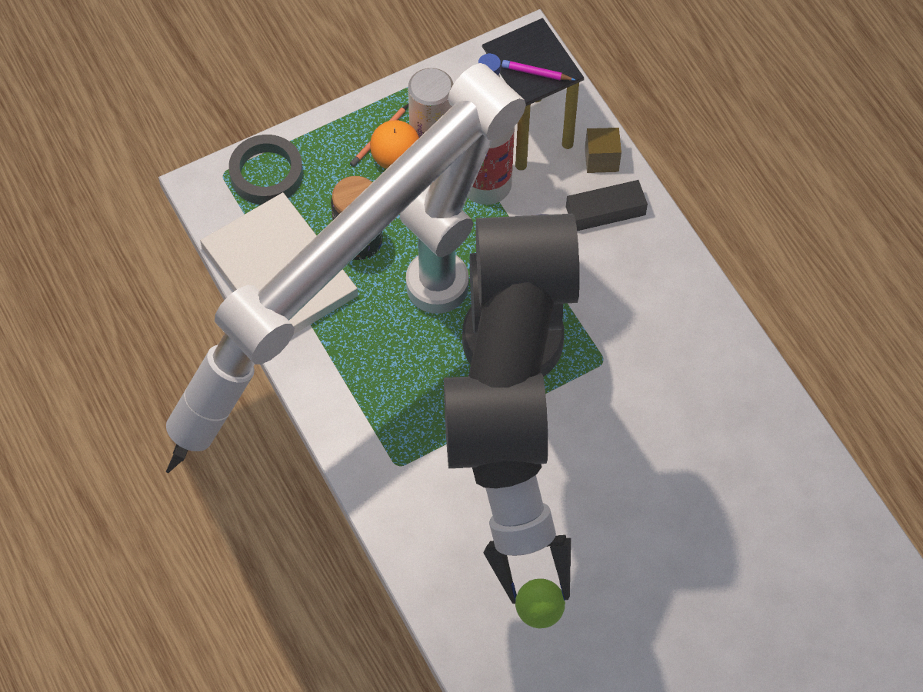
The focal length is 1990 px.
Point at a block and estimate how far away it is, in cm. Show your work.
Position in the image: (607, 204)
Opposite edges: (602, 187), (610, 222)
Span in the image = sqrt((610 - 602)^2 + (222 - 187)^2) = 36 px
Physical span: about 5.2 cm
Depth = focal length * physical span / span in the image = 1990 * 5.2 / 36 = 287.4 cm
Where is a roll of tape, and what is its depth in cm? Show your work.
Position in the image: (258, 148)
Opposite edges: (230, 176), (301, 160)
Span in the image = sqrt((301 - 230)^2 + (176 - 160)^2) = 73 px
Physical span: about 10.7 cm
Depth = focal length * physical span / span in the image = 1990 * 10.7 / 73 = 291.7 cm
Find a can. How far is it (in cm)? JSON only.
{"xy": [428, 98], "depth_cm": 286.7}
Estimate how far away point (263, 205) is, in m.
2.897
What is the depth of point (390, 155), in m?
2.902
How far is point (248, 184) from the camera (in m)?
2.913
